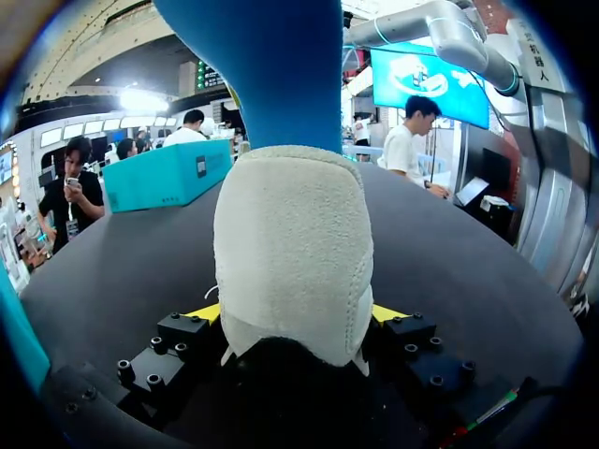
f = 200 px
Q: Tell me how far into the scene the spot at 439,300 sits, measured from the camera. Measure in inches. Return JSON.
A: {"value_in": 5.6}
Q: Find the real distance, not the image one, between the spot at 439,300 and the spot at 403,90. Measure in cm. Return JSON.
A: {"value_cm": 161.2}
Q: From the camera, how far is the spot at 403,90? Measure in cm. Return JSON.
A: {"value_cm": 107.3}
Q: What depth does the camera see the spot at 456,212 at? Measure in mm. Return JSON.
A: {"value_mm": 342}
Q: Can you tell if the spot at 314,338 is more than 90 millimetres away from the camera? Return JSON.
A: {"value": false}
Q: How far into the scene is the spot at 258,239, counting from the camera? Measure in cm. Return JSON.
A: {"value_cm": 6.4}
